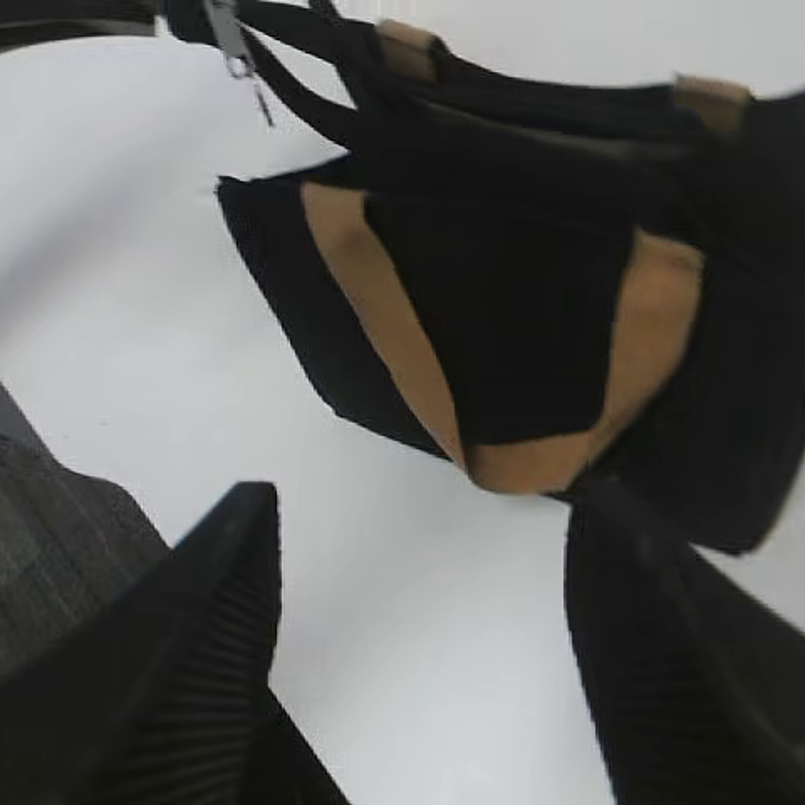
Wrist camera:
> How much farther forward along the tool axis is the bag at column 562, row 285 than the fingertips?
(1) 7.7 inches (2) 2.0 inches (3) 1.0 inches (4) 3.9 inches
1
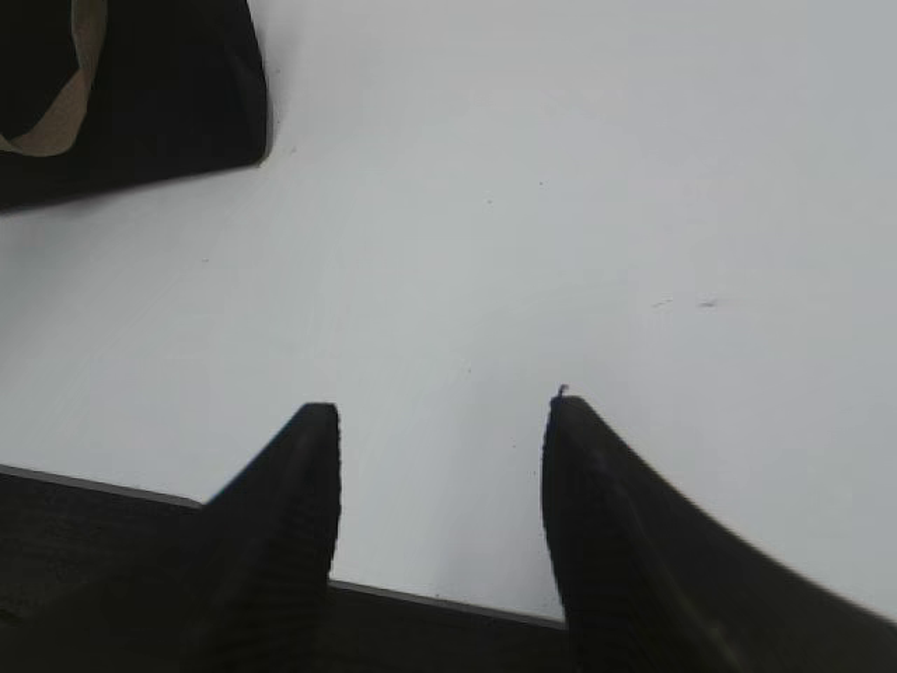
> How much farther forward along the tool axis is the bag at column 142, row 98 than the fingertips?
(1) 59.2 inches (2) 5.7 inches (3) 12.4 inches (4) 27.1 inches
3
